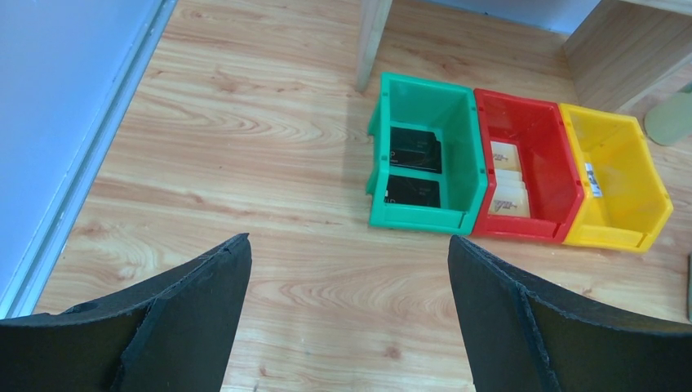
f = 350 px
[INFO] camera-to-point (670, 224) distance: 51 cm
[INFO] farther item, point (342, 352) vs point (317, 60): Point (317, 60)
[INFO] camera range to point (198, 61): 48 cm
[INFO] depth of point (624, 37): 51 cm
